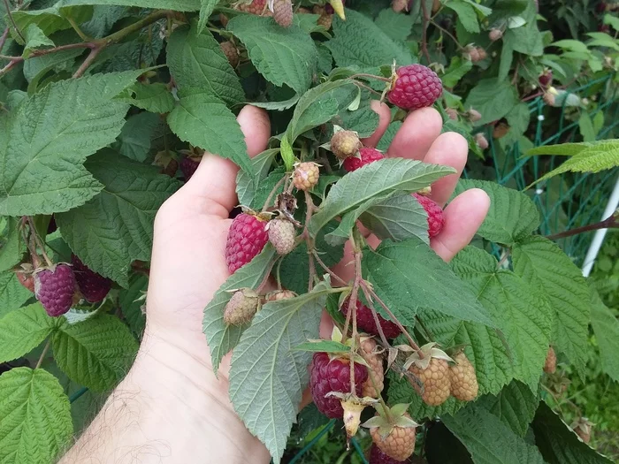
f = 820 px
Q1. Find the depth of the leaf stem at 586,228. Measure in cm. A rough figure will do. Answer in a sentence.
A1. The camera is separated from the leaf stem at 586,228 by 43 centimetres.

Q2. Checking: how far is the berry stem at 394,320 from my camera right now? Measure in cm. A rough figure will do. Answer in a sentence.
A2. The distance between the lens and the berry stem at 394,320 is 27 centimetres.

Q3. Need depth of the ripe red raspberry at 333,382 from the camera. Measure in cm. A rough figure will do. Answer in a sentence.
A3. Seen from the camera, the ripe red raspberry at 333,382 lies at a depth of 28 centimetres.

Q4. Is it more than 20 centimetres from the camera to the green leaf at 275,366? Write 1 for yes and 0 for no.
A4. 1

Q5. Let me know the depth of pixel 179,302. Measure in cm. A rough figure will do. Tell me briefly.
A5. In camera coordinates, pixel 179,302 has a depth of 36 centimetres.

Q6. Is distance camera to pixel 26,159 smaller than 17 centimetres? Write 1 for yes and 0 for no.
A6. 0

